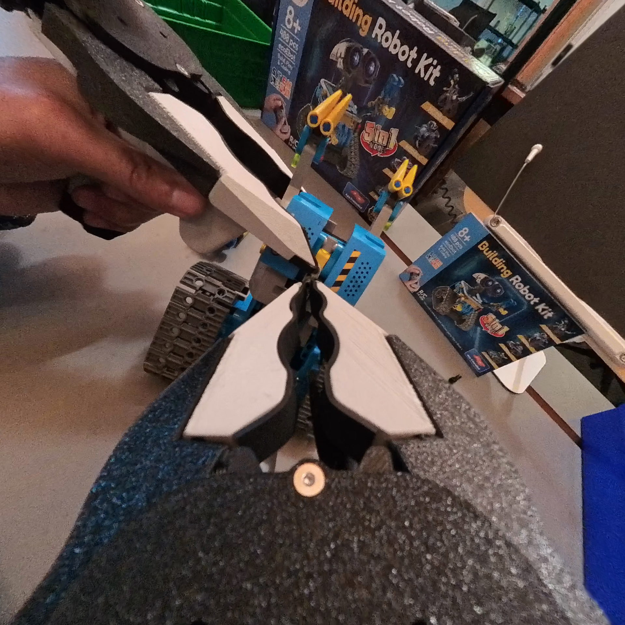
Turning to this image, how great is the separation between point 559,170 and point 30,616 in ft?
1.50

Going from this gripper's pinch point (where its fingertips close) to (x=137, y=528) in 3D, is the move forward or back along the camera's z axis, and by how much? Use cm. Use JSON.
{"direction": "back", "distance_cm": 10.7}

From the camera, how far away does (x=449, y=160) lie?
182.1 cm

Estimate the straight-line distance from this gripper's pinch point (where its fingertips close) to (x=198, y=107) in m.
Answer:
0.12

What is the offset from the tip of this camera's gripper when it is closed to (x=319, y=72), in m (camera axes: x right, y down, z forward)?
(0.011, -0.340, 0.235)

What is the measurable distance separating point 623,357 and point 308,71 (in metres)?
0.54

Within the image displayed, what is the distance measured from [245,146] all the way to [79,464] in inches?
9.05

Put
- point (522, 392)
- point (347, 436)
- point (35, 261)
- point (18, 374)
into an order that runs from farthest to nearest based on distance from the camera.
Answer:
1. point (522, 392)
2. point (35, 261)
3. point (18, 374)
4. point (347, 436)

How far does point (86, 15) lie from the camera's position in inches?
3.85

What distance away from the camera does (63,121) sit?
0.11 meters

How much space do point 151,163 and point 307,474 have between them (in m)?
0.15

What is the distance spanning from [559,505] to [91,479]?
465mm

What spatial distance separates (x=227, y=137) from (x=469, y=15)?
2853 mm

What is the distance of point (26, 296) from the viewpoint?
207mm

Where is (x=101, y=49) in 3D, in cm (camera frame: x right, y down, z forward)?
(-7.9, -9.8, 9.8)

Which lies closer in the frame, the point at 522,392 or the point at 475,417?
the point at 475,417

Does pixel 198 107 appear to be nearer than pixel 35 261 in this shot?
Yes

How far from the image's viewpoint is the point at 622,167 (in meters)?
0.27

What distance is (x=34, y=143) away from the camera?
0.379 ft

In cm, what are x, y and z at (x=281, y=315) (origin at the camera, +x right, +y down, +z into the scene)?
(-1.2, 0.1, 10.5)

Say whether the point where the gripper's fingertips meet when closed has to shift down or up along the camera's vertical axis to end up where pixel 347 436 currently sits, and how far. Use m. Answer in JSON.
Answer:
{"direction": "down", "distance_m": 0.048}

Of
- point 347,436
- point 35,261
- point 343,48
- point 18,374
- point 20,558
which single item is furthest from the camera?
point 343,48

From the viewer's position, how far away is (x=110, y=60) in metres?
0.10

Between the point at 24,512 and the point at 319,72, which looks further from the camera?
the point at 319,72

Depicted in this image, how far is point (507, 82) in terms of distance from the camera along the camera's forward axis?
1.05 meters

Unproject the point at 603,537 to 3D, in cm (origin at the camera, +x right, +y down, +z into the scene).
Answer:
(31.1, 24.1, 28.1)

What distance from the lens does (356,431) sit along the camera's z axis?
2.64 inches
